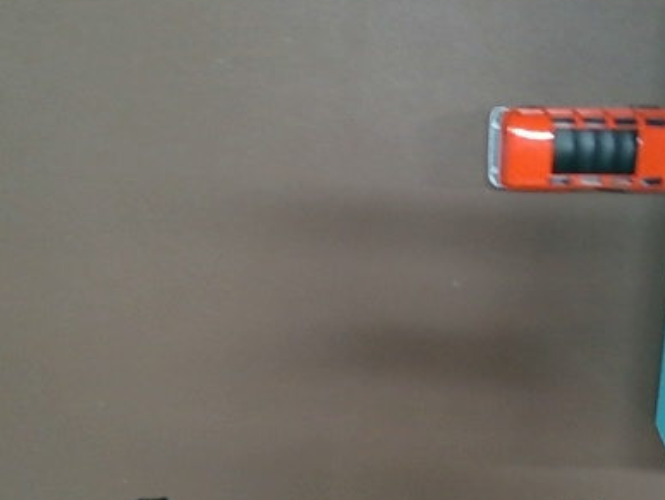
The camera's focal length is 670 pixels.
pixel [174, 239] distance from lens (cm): 48.4
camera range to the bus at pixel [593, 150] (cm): 37.3
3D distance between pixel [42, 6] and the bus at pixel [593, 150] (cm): 36.6
